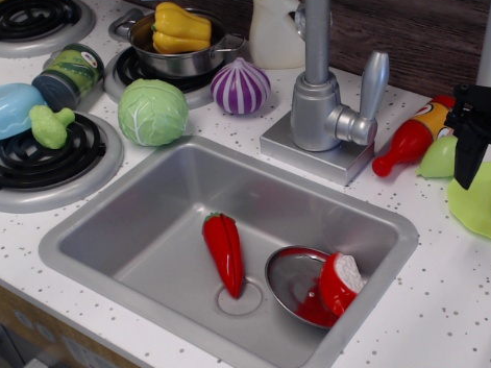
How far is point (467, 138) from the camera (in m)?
0.397
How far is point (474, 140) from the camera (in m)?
0.395
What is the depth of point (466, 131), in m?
0.394
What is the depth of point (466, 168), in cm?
41.5
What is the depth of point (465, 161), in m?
0.411
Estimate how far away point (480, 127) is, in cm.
39.7
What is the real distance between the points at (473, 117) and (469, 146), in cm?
1.8
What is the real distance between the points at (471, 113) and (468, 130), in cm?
1.1
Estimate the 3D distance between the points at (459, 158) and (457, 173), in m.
0.013
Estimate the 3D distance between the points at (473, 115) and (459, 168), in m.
0.039
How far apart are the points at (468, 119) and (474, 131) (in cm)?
0.9
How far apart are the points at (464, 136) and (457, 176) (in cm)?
3.6
